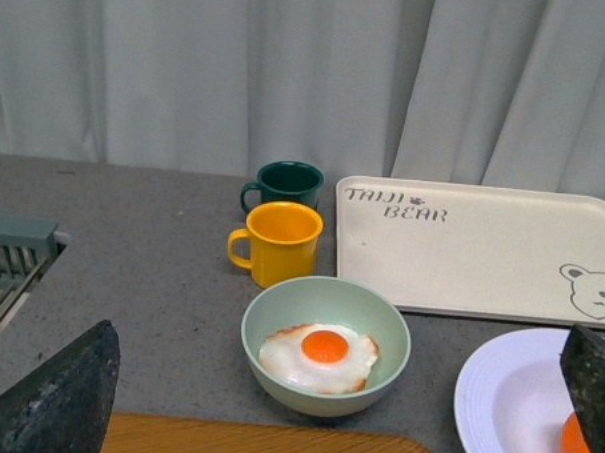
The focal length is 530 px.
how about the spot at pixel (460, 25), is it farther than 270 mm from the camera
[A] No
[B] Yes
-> [B]
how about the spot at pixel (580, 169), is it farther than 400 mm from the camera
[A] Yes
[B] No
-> [A]
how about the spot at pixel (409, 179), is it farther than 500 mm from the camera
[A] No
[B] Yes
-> [B]
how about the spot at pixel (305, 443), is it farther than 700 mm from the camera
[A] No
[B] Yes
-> [A]
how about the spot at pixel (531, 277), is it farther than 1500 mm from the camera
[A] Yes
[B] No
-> [B]
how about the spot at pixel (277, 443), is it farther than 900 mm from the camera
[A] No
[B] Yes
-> [A]
